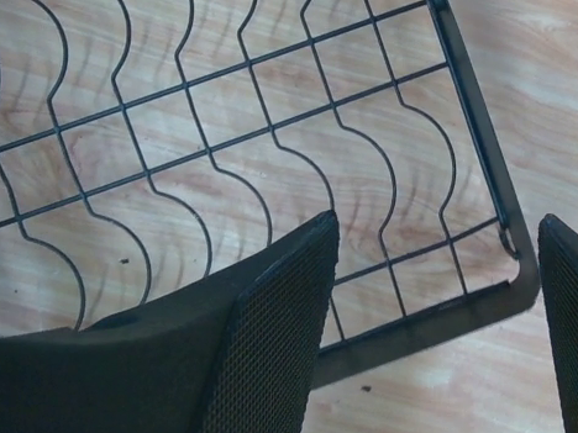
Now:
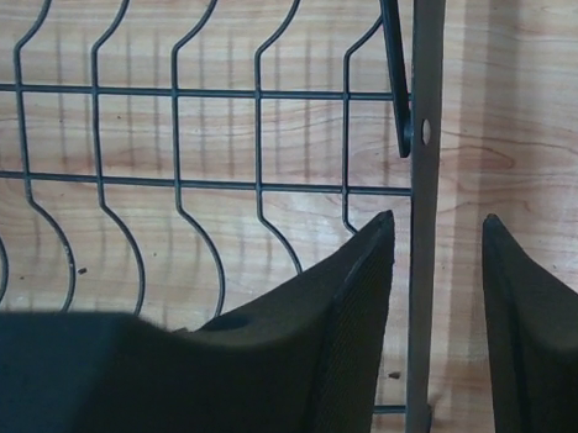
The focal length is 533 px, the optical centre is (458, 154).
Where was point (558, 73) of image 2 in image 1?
[532, 197]
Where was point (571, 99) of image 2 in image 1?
[537, 216]
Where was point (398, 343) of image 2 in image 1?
hidden
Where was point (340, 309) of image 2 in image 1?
on the gripper
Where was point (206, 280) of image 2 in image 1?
hidden
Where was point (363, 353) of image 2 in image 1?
on the gripper
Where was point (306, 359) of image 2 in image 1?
on the gripper
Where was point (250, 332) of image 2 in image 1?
on the gripper
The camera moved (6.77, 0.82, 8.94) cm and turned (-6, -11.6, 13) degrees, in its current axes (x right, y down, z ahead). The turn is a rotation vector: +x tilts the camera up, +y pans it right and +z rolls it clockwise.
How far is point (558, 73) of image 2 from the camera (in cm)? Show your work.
Match in image 1: (532, 197)
Lens distortion: small
Without the rotation = (532, 197) rotated by (6, 11.6, -13) degrees = (648, 111)
Disparity in x = 648 − 558 = 90 px
Pixels from centre = 648 − 458 = 190 px
Depth = (focal length × move right − pixels from centre × move ahead) ÷ disparity = (533 × 6.77 − 190 × 8.94) ÷ 90 = (3608.41 − 1698.6) ÷ 90 = 1909.81 ÷ 90 = 21.2 cm
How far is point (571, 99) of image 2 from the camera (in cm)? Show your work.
Match in image 1: (537, 216)
Lens distortion: small
Without the rotation = (537, 216) rotated by (6, 11.6, -13) degrees = (657, 129)
Disparity in x = 657 − 571 = 86 px
Pixels from centre = 657 − 458 = 199 px
Depth = (focal length × move right − pixels from centre × move ahead) ÷ disparity = (533 × 6.77 − 199 × 8.94) ÷ 86 = (3608.41 − 1779.06) ÷ 86 = 1829.35 ÷ 86 = 21.3 cm
